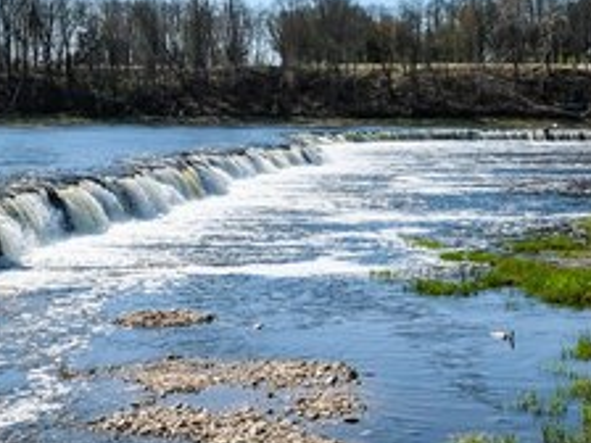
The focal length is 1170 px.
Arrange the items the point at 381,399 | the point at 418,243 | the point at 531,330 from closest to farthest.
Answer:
1. the point at 381,399
2. the point at 531,330
3. the point at 418,243

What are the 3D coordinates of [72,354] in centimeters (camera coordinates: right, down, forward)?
(-400, 238, 2100)

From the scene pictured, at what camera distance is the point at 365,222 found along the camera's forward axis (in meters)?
42.1

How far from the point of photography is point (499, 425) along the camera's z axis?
16.7m

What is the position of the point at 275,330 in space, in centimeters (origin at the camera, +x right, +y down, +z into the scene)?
(-40, 212, 2315)

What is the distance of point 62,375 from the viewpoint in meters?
19.4

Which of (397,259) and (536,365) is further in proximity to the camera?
(397,259)

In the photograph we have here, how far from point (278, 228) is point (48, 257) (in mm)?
9598

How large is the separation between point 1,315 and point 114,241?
1226 centimetres

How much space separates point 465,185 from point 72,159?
896 inches

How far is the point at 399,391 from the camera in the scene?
18.5 metres

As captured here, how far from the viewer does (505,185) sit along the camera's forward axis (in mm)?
58215

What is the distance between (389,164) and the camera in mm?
73347

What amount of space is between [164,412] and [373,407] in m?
3.05

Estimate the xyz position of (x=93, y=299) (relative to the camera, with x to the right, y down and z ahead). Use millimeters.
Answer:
(-4629, 1783, 26800)

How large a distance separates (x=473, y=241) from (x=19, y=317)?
54.5 ft

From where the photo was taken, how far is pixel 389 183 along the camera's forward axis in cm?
5977

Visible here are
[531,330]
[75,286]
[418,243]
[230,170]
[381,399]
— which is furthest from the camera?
[230,170]

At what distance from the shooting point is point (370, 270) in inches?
1203

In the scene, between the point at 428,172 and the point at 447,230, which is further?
the point at 428,172

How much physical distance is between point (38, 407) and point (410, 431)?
5466mm

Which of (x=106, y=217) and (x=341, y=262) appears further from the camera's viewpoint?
(x=106, y=217)

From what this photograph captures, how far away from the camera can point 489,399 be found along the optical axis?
18027mm
